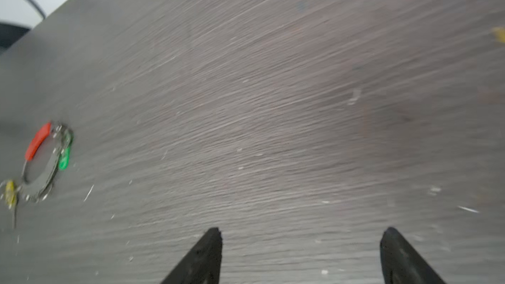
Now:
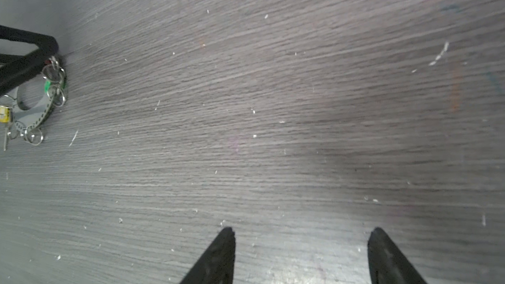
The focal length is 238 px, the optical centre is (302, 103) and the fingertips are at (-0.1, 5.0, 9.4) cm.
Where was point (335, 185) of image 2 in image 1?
[299, 195]
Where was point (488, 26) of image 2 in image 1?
[378, 78]
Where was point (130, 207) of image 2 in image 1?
[139, 244]
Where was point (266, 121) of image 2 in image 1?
[248, 155]
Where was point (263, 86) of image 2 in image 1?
[245, 130]
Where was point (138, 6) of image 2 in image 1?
[149, 79]
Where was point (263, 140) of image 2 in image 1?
[246, 170]
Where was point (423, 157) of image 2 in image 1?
[351, 166]
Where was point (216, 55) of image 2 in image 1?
[210, 111]
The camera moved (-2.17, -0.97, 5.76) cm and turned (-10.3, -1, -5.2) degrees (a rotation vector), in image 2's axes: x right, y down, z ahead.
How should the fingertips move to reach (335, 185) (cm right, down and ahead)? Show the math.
In image 1: (299, 195)
Lens distortion: small
With the camera's turn undone = (299, 195) rotated by (10.3, 1, 5.2) degrees = (297, 148)
Disparity in x = 297 - 335 = -38 px
Pixels from centre = 297 - 302 = -5 px
Depth = (focal length * move right - pixels from centre * move ahead) / disparity = (238 * (-2.17) - (-5) * 5.76) / (-38) = (-516.46 - (-28.8)) / (-38) = -487.66 / (-38) = 12.8 cm
Right of the camera: about 1.8 cm
Down from the camera: about 4.1 cm
From the fingertips = (right, down, depth) - fingertips = (1.8, 4.1, 12.8) - (-0.1, 5.0, 9.4) = (1.9, -0.9, 3.4) cm
Between the fingers? no
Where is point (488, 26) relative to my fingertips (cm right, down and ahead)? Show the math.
In image 1: (378, 78)
Lens distortion: small
With the camera's turn undone = (378, 78) rotated by (10.3, 1, 5.2) degrees = (389, 41)
Disparity in x = 389 - 488 = -99 px
Pixels from centre = 389 - 302 = 87 px
Depth = (focal length * move right - pixels from centre * move ahead) / disparity = (238 * (-2.17) - 87 * 5.76) / (-99) = (-516.46 - 501.12) / (-99) = -1017.58 / (-99) = 10.3 cm
Right of the camera = (x - centre x) * depth / focal length = (488 - 302) * 10.3 / 238 = 8.0 cm
Down from the camera = (y - centre y) * depth / focal length = (26 - 103) * 10.3 / 238 = -3.3 cm
From the fingertips = (right, down, depth) - fingertips = (8.0, -3.3, 10.3) - (-0.1, 5.0, 9.4) = (8.1, -8.3, 0.9) cm
Between the fingers? no
